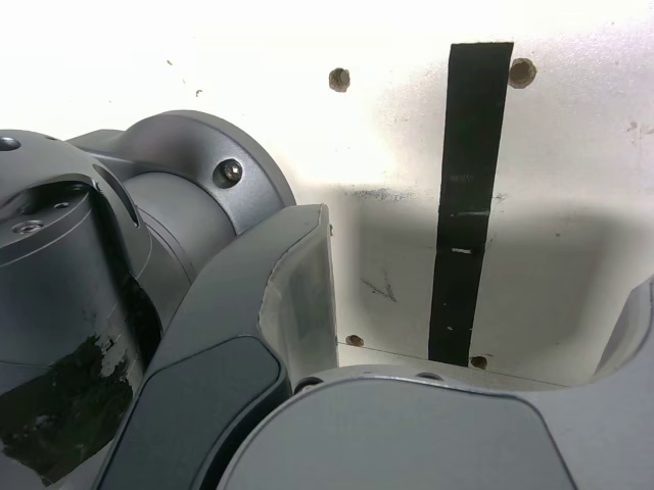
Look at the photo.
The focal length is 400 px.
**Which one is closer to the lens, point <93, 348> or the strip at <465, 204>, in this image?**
Point <93, 348>

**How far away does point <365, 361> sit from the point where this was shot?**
Roughly 22.6 cm

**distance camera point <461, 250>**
Roughly 17.3 cm

